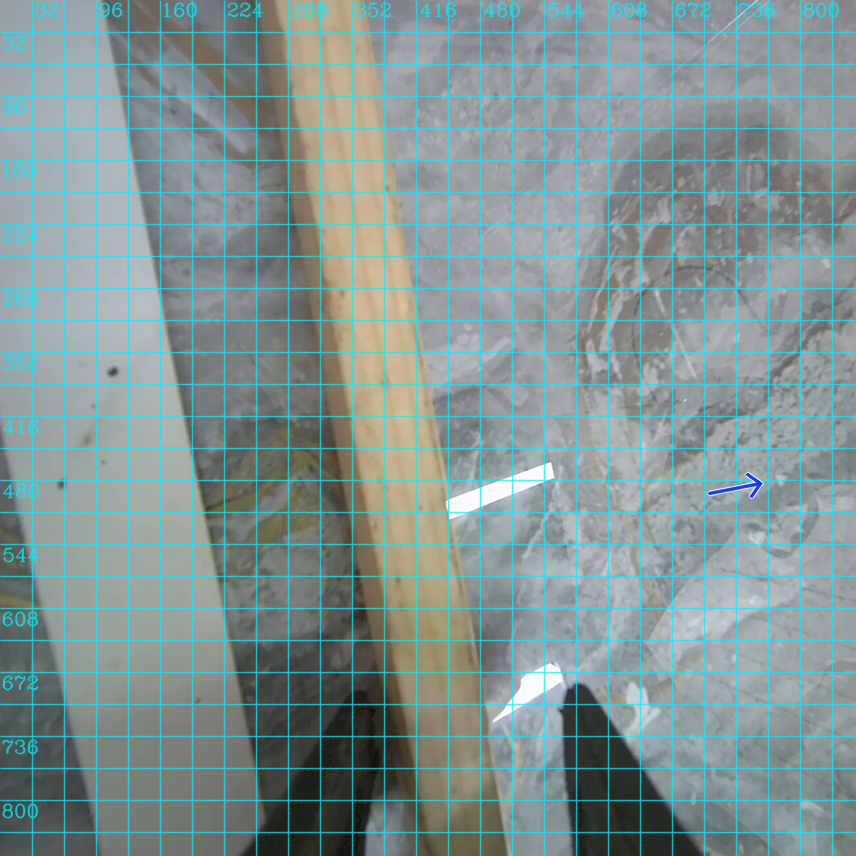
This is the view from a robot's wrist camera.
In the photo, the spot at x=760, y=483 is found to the right of the gripper.
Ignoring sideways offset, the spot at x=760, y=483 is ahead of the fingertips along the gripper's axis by six centimetres.
